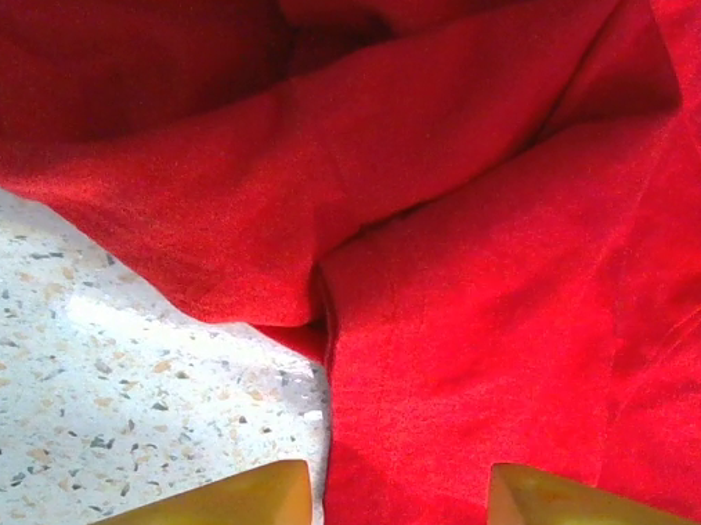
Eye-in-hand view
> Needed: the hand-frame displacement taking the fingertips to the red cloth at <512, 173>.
Right: 25mm; up: 41mm; forward: 56mm
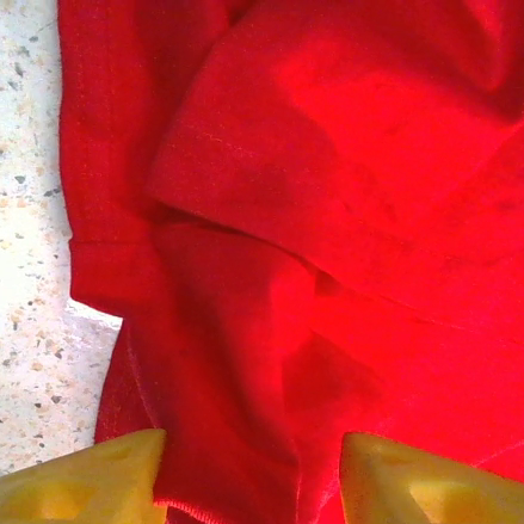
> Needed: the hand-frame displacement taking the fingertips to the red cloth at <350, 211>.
Right: 29mm; up: 28mm; forward: 72mm
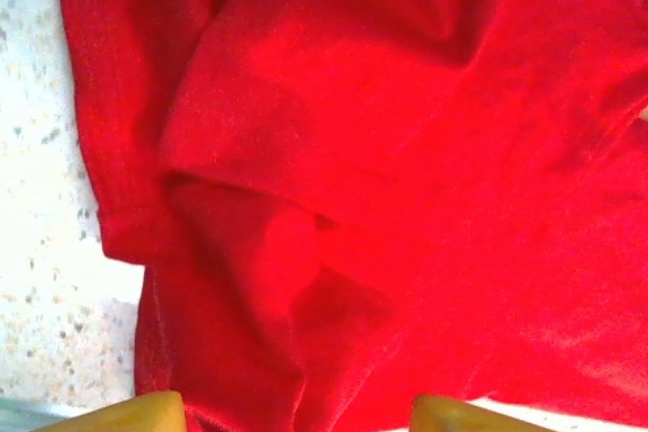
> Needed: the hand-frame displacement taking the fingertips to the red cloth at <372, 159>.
Right: 27mm; up: 12mm; forward: 112mm
